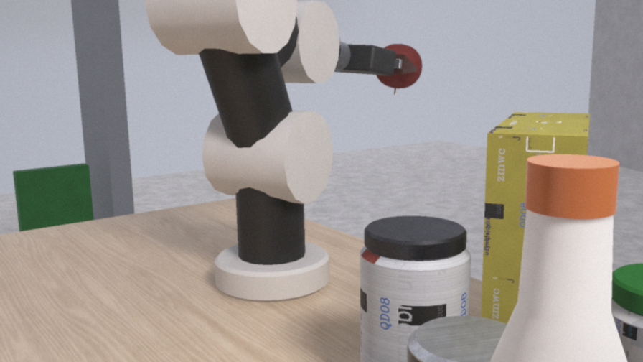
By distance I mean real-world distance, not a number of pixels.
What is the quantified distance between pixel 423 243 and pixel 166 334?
30.8 cm

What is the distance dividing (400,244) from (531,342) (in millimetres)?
234

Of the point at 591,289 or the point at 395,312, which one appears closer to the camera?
the point at 591,289

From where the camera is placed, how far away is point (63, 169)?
2634 millimetres

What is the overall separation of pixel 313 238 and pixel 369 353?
0.469m

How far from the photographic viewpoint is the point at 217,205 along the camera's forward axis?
1.176m

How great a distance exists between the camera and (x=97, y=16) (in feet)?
8.592

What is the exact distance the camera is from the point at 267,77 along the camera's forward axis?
663 millimetres

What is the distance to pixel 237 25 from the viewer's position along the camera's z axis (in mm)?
591

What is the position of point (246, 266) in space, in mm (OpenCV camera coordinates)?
(-85, 97, 723)

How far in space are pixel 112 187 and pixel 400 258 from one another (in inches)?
98.15

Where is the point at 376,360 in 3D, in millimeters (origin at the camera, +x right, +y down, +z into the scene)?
(42, 136, 483)

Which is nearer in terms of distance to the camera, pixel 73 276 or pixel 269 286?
pixel 269 286

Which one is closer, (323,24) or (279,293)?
(279,293)

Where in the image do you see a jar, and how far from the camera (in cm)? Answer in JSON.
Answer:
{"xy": [410, 281], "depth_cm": 45.6}

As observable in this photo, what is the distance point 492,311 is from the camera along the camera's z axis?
47.1cm

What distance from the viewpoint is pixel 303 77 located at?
80.7cm

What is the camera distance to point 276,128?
687mm
